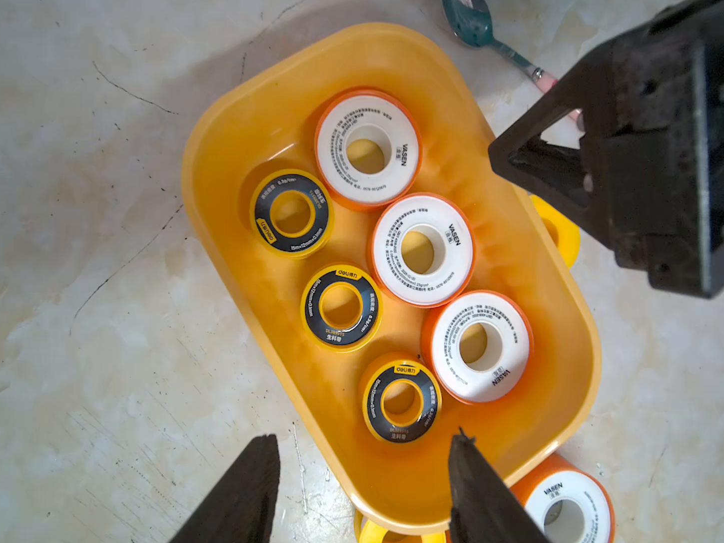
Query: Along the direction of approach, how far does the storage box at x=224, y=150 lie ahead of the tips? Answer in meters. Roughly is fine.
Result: 0.13
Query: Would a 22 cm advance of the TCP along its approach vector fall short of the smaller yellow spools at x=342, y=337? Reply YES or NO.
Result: NO.
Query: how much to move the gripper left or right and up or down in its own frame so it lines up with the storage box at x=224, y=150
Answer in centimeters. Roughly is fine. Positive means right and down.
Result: [-7, -6]
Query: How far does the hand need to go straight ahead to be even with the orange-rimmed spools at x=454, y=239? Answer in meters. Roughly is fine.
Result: 0.14
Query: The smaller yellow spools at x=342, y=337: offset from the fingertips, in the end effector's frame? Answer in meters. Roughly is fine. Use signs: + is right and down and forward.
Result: [-0.01, 0.05, 0.11]
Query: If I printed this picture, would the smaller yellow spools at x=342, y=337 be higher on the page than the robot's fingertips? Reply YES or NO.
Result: YES.
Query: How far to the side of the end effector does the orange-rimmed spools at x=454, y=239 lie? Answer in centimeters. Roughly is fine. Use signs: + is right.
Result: 7
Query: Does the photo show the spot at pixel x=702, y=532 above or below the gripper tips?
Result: Below.
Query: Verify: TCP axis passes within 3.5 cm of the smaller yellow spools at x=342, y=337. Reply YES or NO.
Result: NO.
